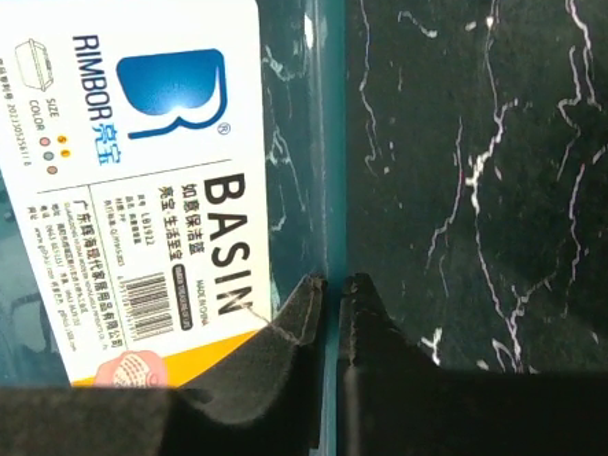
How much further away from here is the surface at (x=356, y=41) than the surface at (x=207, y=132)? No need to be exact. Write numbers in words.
four centimetres
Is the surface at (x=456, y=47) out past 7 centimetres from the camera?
yes
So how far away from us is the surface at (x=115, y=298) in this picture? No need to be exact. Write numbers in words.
fifteen centimetres
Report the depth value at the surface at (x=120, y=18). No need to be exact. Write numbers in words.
eleven centimetres
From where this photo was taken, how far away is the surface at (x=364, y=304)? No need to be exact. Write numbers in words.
twelve centimetres
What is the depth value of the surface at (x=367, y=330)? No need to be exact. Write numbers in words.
ten centimetres
